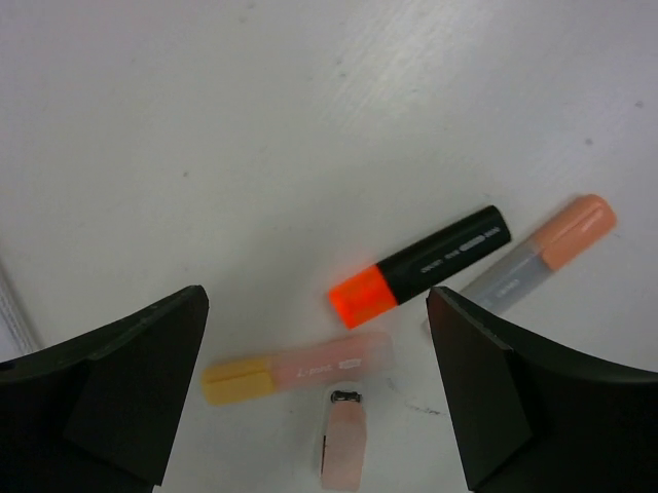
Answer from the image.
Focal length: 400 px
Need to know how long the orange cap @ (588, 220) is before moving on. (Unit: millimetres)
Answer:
approx. 43 millimetres
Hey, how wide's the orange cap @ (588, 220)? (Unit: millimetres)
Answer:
approx. 23 millimetres
